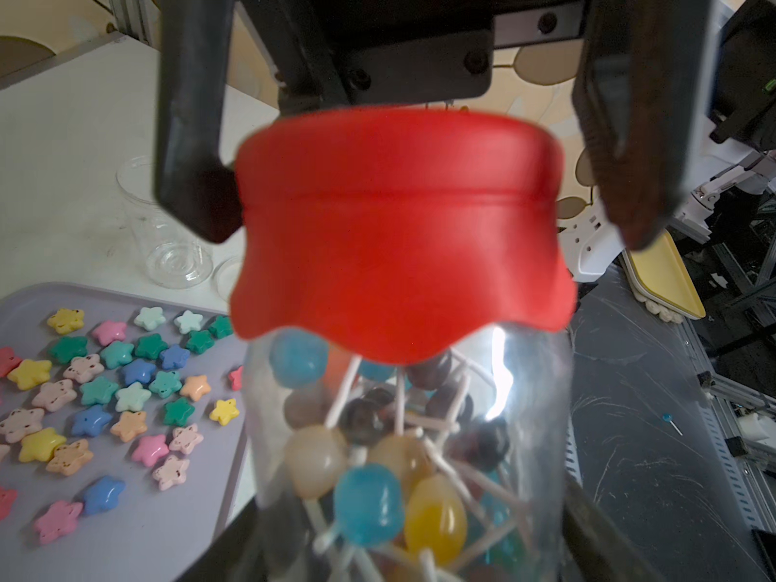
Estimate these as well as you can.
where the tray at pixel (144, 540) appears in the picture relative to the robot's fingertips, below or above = below
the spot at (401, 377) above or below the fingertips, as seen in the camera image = above
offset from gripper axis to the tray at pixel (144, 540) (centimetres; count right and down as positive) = [-21.1, 18.1]
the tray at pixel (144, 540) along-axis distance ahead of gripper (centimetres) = 7.7
